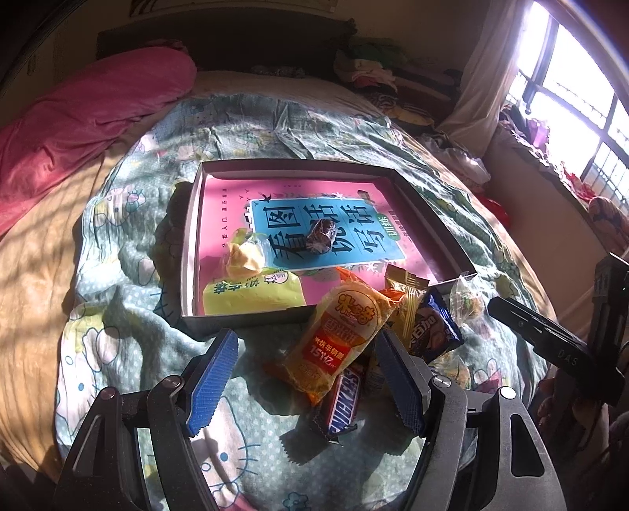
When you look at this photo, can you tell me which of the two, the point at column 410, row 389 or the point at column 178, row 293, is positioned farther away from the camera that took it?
The point at column 178, row 293
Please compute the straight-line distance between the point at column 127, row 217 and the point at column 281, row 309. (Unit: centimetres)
22.5 cm
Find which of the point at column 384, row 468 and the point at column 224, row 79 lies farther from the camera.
The point at column 224, row 79
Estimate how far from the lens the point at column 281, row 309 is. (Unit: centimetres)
16.7 cm
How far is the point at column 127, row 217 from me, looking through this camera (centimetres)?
22.6 cm
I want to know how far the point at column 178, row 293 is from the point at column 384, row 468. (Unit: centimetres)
22.1 cm
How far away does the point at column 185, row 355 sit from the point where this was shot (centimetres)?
14.0 cm
